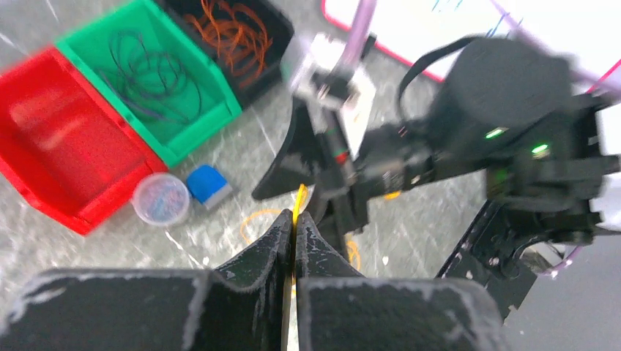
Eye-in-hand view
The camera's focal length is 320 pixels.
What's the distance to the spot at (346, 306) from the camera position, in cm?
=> 3.2
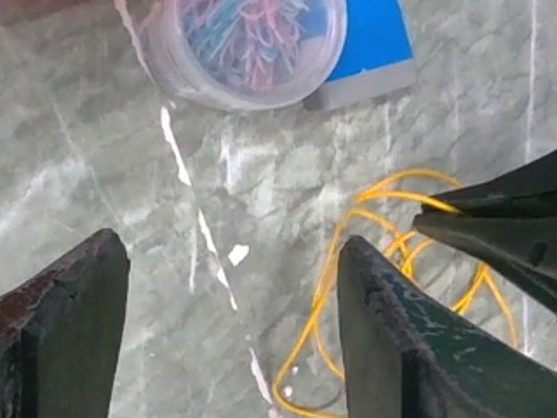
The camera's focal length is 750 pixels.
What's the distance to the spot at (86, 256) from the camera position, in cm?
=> 12.5
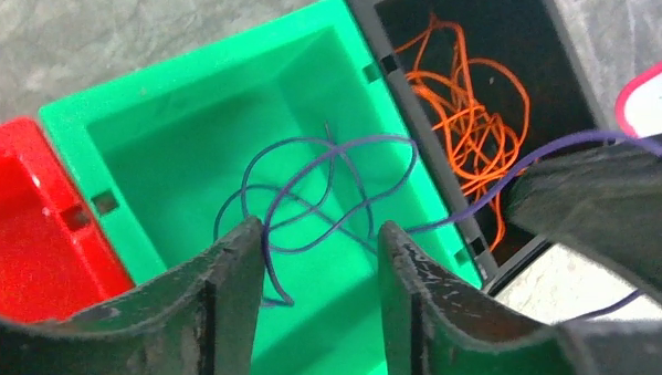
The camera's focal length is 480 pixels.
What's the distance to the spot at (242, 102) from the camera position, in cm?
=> 24.9
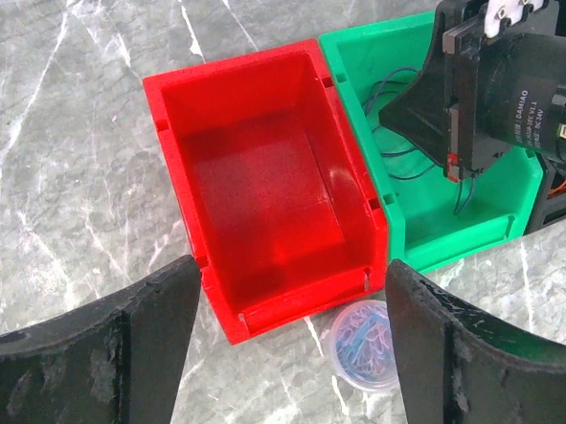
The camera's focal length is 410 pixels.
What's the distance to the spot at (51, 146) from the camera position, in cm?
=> 33.4
